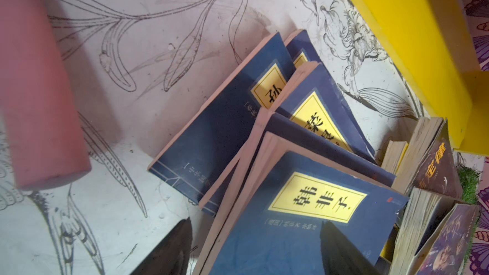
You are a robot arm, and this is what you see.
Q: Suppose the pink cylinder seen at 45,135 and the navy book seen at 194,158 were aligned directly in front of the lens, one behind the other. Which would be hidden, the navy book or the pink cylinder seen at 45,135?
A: The navy book.
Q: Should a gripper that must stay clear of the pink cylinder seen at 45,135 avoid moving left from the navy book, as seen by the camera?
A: Yes.
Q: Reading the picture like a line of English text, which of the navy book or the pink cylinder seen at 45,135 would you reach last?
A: The navy book.
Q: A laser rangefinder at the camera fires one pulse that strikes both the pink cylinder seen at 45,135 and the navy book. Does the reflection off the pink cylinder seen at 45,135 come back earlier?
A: Yes.
